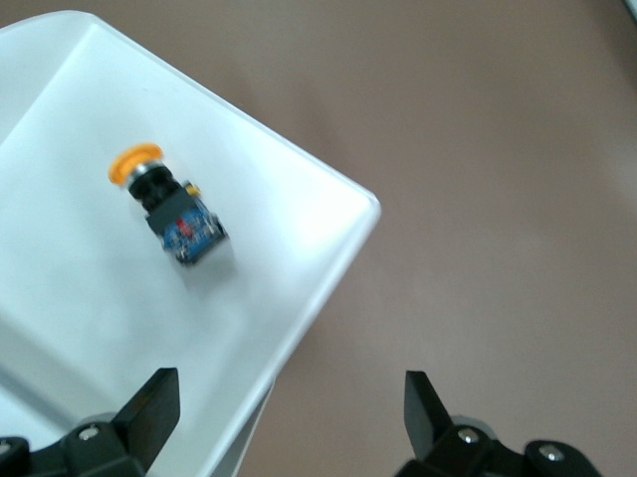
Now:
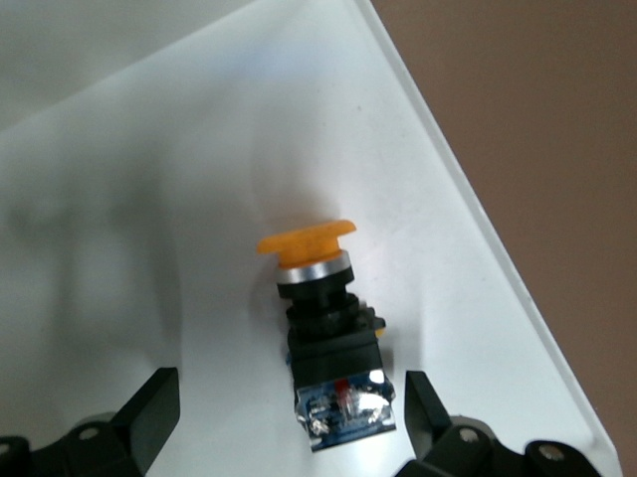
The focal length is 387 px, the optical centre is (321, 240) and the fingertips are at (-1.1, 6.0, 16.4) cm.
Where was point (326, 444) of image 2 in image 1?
[189, 260]
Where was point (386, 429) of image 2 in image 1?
[221, 236]
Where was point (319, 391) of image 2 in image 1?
[170, 231]
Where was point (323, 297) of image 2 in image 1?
[151, 183]
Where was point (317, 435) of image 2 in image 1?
[182, 258]
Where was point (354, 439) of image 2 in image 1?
[201, 248]
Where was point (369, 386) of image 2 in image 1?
[194, 215]
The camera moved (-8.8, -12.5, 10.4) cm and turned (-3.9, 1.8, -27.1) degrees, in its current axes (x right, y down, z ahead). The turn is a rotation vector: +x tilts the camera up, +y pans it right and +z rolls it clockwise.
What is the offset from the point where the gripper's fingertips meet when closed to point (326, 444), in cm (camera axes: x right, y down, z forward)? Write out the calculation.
Match in image 1: (189, 260)
Lens distortion: small
With the camera's turn undone = (189, 260) rotated by (3.9, -1.8, 27.1) degrees = (187, 169)
Shift in y = 169 − 444 = -275 px
Pixels from centre = 169 − 240 = -71 px
Depth = (focal length × move down − pixels from centre × move ahead) ÷ shift = (387 × (-12.5) − (-71) × 10.4) ÷ (-275) = (-4837.5 − (-738.4)) ÷ (-275) = -4099.1 ÷ (-275) = 14.9 cm
Right of the camera = (x − centre x) × depth ÷ focal length = (326 − 321) × 14.9 ÷ 387 = 0.2 cm
Down from the camera = (y − centre y) × depth ÷ focal length = (444 − 240) × 14.9 ÷ 387 = 7.9 cm
From the fingertips = (right, down, depth) − fingertips = (0.2, 7.9, 14.9) − (-1.1, 6.0, 16.4) = (1.3, 1.9, -1.5) cm
If I closed now, would that point be between the fingertips? no
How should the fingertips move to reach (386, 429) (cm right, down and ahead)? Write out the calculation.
Match in image 1: (221, 236)
Lens distortion: small
With the camera's turn undone = (221, 236) rotated by (3.9, -1.8, 27.1) degrees = (227, 162)
Shift in y = 162 − 429 = -267 px
Pixels from centre = 162 − 240 = -78 px
Depth = (focal length × move down − pixels from centre × move ahead) ÷ shift = (387 × (-12.5) − (-78) × 10.4) ÷ (-267) = (-4837.5 − (-811.2)) ÷ (-267) = -4026.3 ÷ (-267) = 15.1 cm
Right of the camera = (x − centre x) × depth ÷ focal length = (386 − 321) × 15.1 ÷ 387 = 2.5 cm
Down from the camera = (y − centre y) × depth ÷ focal length = (429 − 240) × 15.1 ÷ 387 = 7.4 cm
From the fingertips = (right, down, depth) − fingertips = (2.5, 7.4, 15.1) − (-1.1, 6.0, 16.4) = (3.6, 1.4, -1.3) cm
If I closed now, would that point be between the fingertips? maybe
